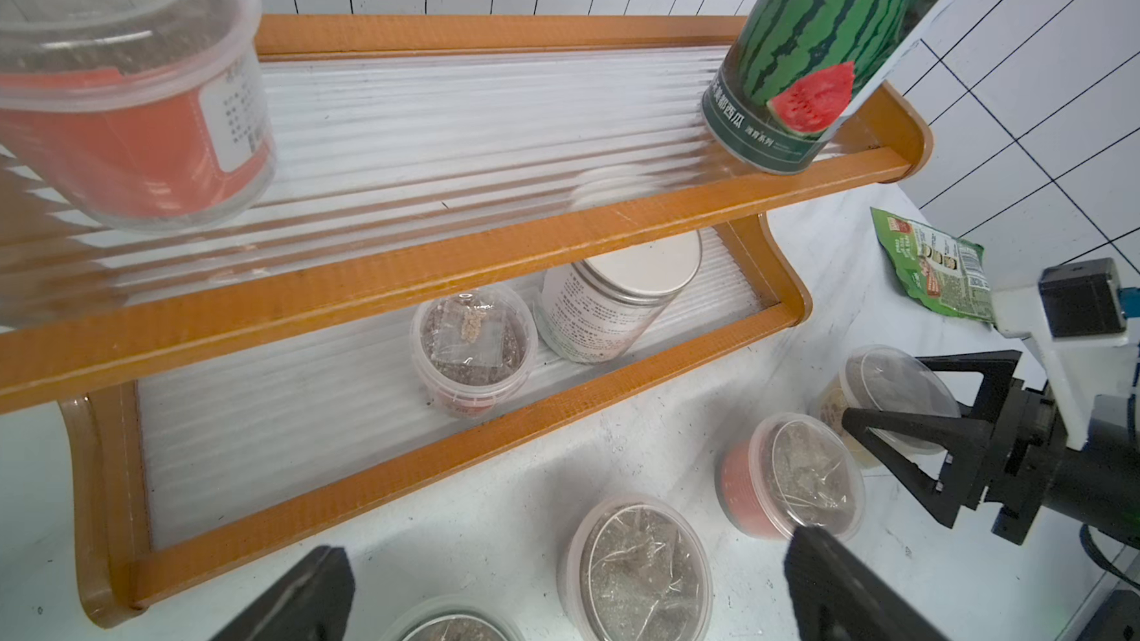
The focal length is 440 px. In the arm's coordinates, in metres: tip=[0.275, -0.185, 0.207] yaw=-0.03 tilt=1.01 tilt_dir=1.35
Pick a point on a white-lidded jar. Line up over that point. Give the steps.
White-lidded jar: pixel (606, 296)
Spot straight below the gripper: (445, 567)
Error right in the image: about 0.065 m
Error up in the image: about 0.124 m
Image right, in the arm's axes = (cos(yaw), sin(yaw)) = (cos(-0.03), sin(-0.03)) = (1.000, -0.030)
Image up, in the arm's axes = (-sin(yaw), cos(yaw)) = (0.030, 1.000)
Move = error right * image right + error up * image up = 0.065 * (1.000, -0.030) + 0.124 * (0.030, 1.000) = (0.069, 0.122) m
Goal = tip + move = (0.275, -0.185) + (0.069, 0.122) = (0.344, -0.063) m
Length of the move = sqrt(0.069^2 + 0.122^2) = 0.140 m
Lined up to begin with (within 0.02 m)? 0.140 >= 0.02, so no
